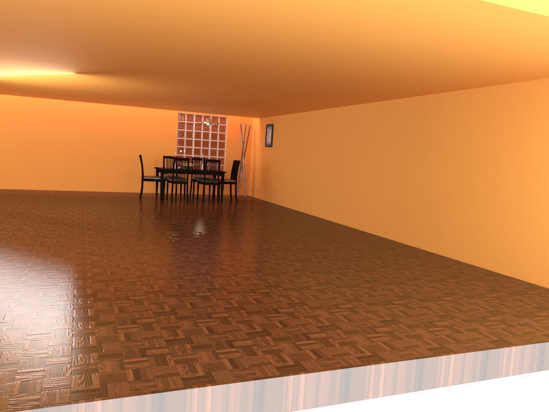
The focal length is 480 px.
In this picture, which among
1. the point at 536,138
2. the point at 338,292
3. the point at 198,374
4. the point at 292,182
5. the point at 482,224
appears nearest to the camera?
the point at 198,374

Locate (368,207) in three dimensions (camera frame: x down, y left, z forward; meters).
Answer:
(0.03, -1.25, 6.34)

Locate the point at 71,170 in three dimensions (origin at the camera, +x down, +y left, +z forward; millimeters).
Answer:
(-701, 4001, 9351)

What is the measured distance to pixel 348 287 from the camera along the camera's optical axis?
3537mm

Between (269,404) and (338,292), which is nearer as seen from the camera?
(269,404)

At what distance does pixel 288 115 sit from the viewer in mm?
8808

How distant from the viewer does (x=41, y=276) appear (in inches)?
132

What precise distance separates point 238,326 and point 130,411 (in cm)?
88

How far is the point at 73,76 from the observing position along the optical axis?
219 inches

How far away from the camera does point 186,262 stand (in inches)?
159

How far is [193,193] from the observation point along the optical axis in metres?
9.41

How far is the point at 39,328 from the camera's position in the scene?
2.41 m

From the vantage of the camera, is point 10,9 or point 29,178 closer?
point 10,9

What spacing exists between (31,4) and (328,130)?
5.18 metres

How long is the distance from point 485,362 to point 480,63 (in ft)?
7.19

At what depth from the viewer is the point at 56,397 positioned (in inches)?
69.7

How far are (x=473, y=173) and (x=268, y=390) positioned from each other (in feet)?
11.4

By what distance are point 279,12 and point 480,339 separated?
2106 millimetres

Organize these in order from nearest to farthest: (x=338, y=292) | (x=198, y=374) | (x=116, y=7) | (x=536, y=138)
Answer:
1. (x=198, y=374)
2. (x=116, y=7)
3. (x=338, y=292)
4. (x=536, y=138)

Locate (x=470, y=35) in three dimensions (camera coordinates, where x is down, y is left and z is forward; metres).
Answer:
(-1.00, -1.16, 2.80)

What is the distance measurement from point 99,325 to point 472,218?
3.62 meters

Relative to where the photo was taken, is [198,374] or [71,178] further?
[71,178]

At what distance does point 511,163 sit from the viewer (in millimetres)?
4244
